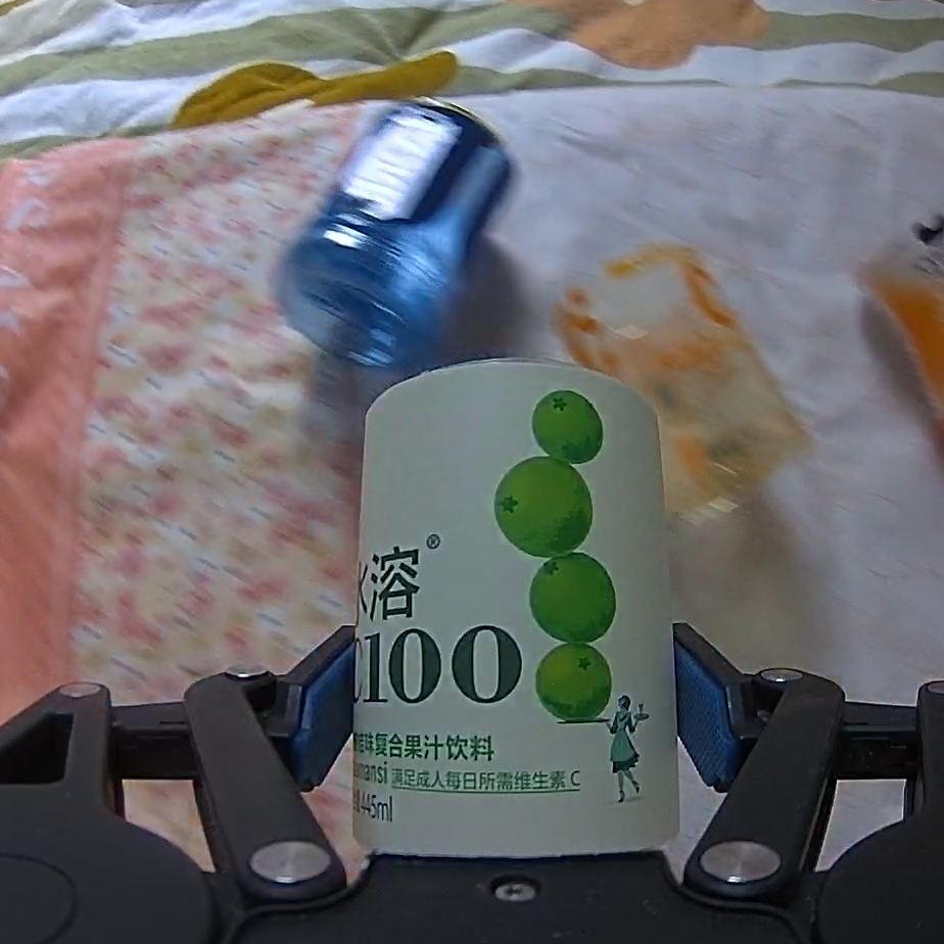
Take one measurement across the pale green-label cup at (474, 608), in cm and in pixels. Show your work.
Actual span ≈ 5.0 cm
Endpoints: (359, 608), (670, 608)
Apparent span = 670 − 359 = 311 px
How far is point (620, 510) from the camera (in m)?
0.120
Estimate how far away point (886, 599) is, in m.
0.262
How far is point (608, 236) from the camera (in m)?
0.312
